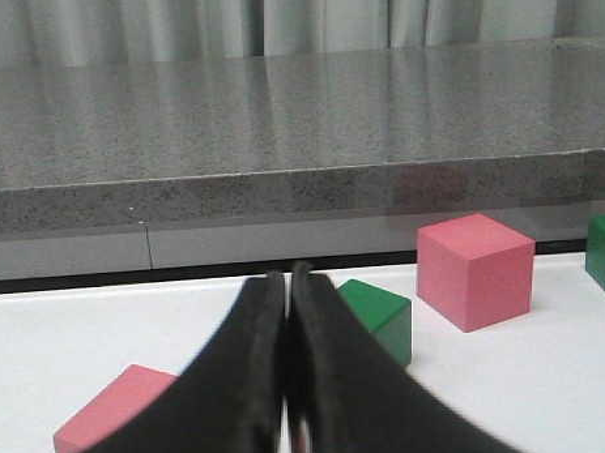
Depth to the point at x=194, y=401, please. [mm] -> 77 mm
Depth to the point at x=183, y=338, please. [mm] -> 493 mm
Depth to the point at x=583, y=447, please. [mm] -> 378 mm
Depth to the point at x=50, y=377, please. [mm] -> 457 mm
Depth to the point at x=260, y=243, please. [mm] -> 572 mm
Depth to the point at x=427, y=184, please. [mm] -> 544 mm
